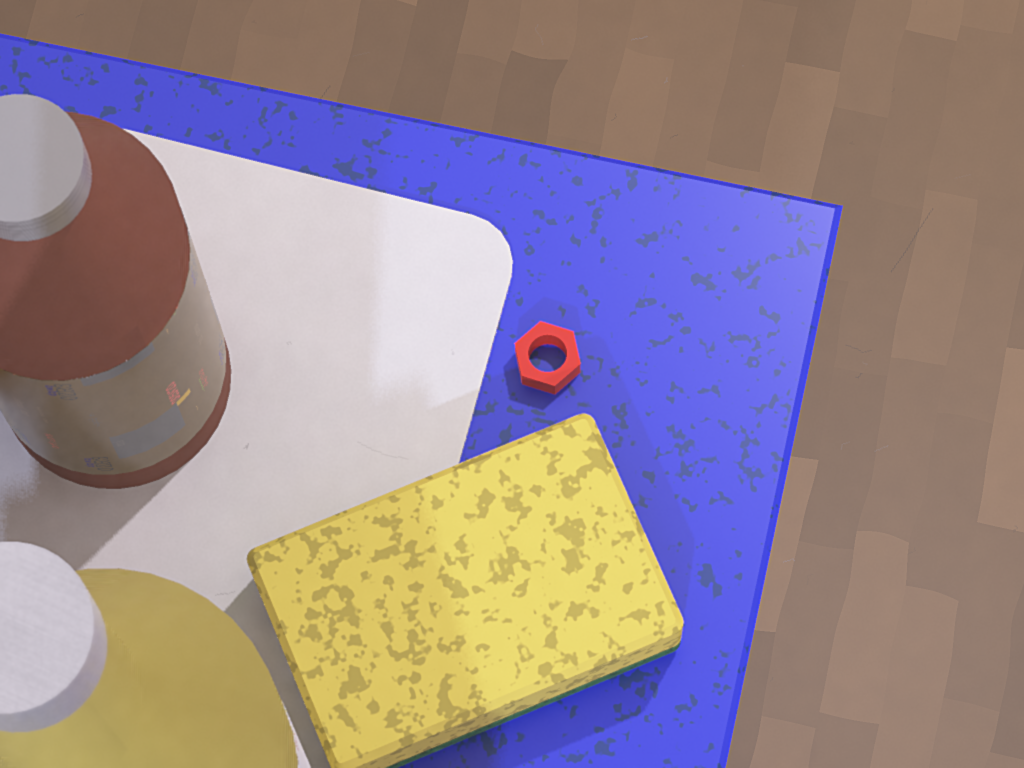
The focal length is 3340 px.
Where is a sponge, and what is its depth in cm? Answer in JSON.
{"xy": [467, 598], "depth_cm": 85.2}
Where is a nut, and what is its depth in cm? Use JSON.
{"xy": [538, 339], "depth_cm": 89.4}
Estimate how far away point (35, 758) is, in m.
0.606
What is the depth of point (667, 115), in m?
1.700
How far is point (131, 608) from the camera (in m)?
0.656
